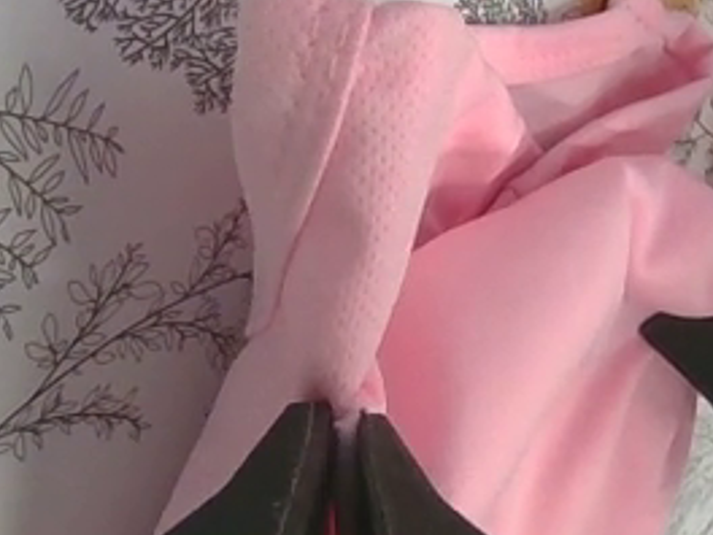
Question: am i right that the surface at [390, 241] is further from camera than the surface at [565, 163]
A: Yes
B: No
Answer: B

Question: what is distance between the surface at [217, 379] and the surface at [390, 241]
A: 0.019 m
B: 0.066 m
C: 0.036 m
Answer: B

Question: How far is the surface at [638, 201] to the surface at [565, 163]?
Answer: 0.020 m

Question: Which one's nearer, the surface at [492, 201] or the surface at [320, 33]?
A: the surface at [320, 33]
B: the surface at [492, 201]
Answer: A

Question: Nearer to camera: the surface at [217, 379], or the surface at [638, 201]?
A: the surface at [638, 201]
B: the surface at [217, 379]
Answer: B

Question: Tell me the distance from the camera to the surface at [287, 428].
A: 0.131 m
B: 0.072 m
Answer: A

